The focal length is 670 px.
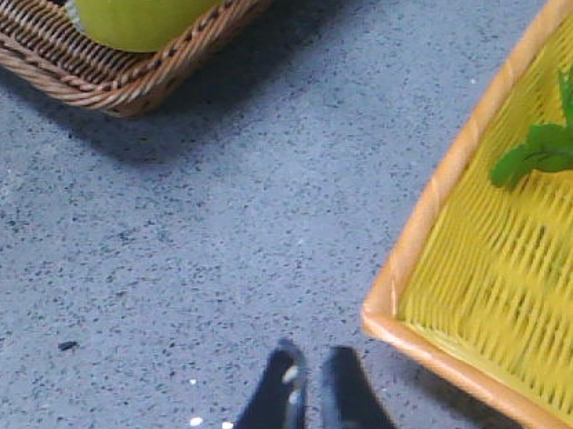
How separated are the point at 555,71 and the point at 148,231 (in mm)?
251

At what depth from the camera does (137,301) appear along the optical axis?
358 millimetres

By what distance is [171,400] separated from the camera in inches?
12.96

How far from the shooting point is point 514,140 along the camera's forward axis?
1.208ft

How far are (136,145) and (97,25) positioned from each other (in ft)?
0.261

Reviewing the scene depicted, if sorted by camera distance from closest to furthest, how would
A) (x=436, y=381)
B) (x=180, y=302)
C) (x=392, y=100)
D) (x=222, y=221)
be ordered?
1. (x=436, y=381)
2. (x=180, y=302)
3. (x=222, y=221)
4. (x=392, y=100)

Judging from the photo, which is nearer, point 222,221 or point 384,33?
point 222,221

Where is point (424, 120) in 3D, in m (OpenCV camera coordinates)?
(0.087, -0.059, 0.424)

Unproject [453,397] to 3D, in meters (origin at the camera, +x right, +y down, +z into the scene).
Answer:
(0.081, 0.089, 0.328)

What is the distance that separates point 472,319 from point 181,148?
197 mm

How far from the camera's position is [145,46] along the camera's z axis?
0.429 metres

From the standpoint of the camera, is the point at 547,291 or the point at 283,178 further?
the point at 283,178

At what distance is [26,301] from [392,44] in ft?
0.924

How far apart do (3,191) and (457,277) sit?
0.848 feet

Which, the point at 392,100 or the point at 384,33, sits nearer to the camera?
the point at 392,100

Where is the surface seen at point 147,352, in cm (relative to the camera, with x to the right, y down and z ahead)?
(-7.0, 6.9, 34.3)

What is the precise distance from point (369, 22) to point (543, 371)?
264 mm

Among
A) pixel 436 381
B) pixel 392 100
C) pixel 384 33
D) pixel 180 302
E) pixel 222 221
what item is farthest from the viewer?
pixel 384 33

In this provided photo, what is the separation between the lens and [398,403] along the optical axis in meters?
0.328

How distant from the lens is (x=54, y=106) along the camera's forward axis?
0.428 meters

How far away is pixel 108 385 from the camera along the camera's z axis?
0.333 meters

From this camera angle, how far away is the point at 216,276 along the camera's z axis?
1.198 feet

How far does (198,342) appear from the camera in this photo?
1.133ft
